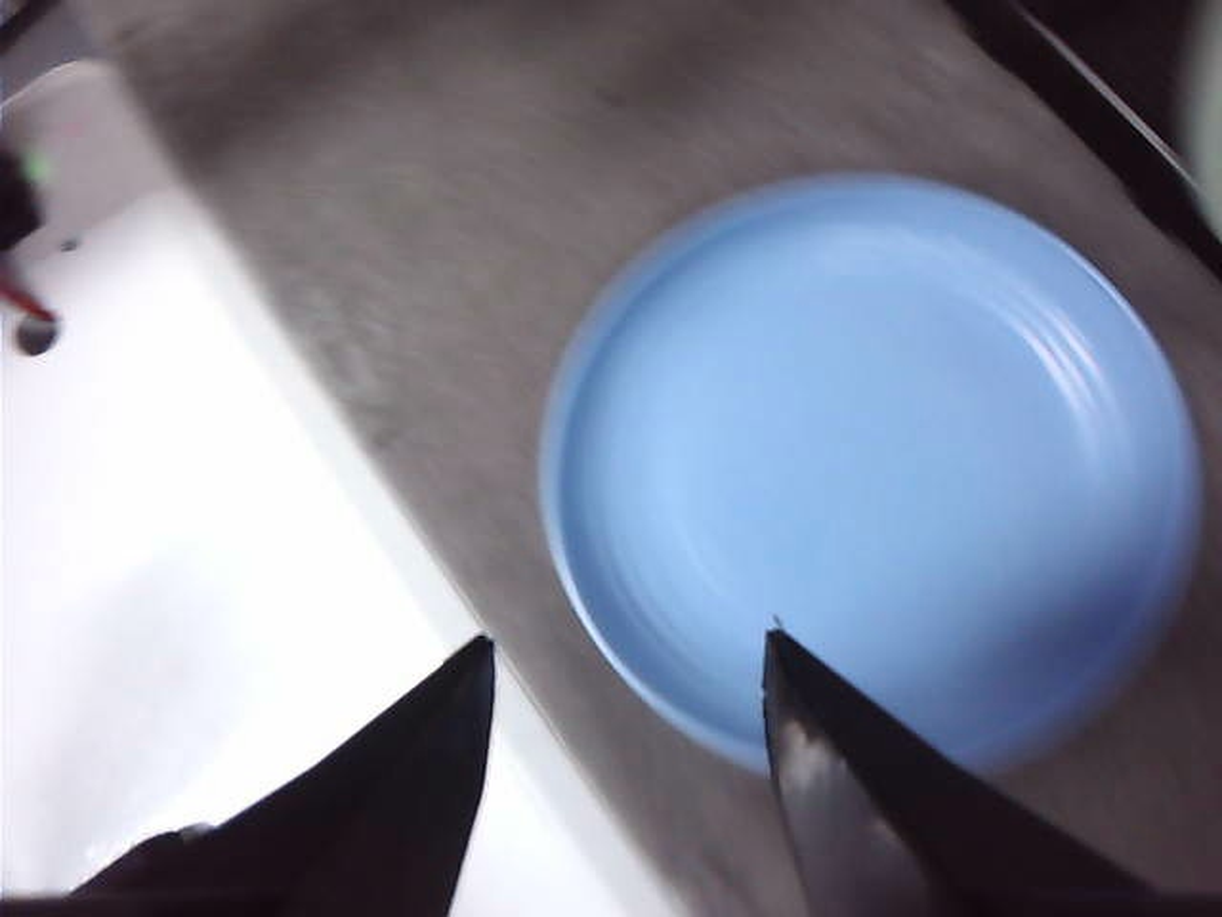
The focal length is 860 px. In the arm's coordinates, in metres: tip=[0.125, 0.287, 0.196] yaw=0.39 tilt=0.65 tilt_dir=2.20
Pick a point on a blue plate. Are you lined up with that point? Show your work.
Blue plate: at (860, 415)
Going straight down, the gripper lands at: (713, 676)
Offset right in the image ≈ 0.051 m
Offset up in the image ≈ 0.088 m
Image right, in the arm's axes = (cos(yaw), sin(yaw)) = (cos(0.39), sin(0.39)) = (0.925, 0.380)
Image up, in the arm's axes = (-sin(yaw), cos(yaw)) = (-0.380, 0.925)
Move = offset right × image right + offset up × image up = 0.051 × (0.925, 0.380) + 0.088 × (-0.380, 0.925) = (0.014, 0.101) m
Goal = tip + move = (0.125, 0.287) + (0.014, 0.101) = (0.139, 0.388) m
Distance to move = √(0.014² + 0.101²) = 0.102 m
Lined up (within 0.02 m)? 0.102 ≥ 0.02, so no
